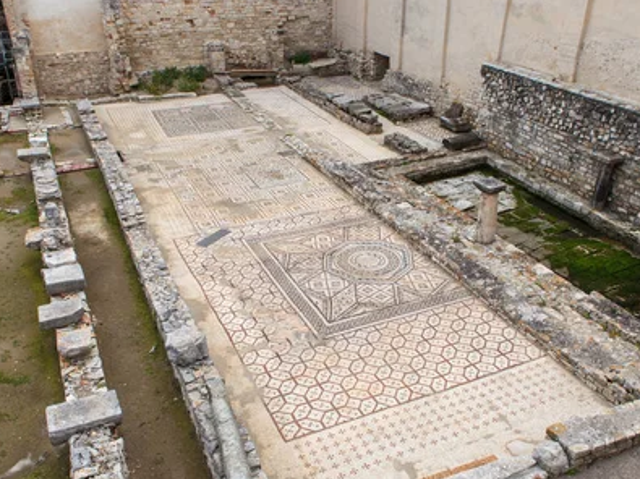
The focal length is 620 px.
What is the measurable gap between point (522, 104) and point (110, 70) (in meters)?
11.2

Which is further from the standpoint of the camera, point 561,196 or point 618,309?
point 561,196

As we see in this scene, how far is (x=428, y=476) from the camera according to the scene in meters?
5.44

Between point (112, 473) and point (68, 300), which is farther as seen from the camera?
point (68, 300)

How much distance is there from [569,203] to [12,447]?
892cm

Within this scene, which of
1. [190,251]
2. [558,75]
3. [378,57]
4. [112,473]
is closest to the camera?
[112,473]

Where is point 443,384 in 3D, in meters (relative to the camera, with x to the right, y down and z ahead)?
(1.30, 1.53, 6.49)

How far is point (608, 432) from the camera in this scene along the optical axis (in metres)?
5.11

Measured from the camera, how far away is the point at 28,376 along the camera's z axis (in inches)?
259

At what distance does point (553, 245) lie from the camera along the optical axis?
9.49 meters

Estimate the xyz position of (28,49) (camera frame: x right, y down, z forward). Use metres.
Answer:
(-7.48, -4.88, 16.05)

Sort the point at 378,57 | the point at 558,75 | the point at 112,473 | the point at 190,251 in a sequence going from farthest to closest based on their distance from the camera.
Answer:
the point at 378,57
the point at 558,75
the point at 190,251
the point at 112,473

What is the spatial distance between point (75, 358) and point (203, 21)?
13.4 meters

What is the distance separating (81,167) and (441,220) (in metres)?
6.96

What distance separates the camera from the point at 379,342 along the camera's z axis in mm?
7152

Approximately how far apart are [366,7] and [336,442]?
46.4ft

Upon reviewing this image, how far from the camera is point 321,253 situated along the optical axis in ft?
29.8

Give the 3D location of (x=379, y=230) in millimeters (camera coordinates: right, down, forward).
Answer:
(944, -138, 9690)

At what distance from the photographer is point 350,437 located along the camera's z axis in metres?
5.87

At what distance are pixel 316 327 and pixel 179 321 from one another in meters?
1.62

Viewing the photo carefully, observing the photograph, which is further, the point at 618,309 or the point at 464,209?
the point at 464,209

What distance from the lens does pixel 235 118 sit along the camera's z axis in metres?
15.2

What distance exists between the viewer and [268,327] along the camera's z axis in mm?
7466
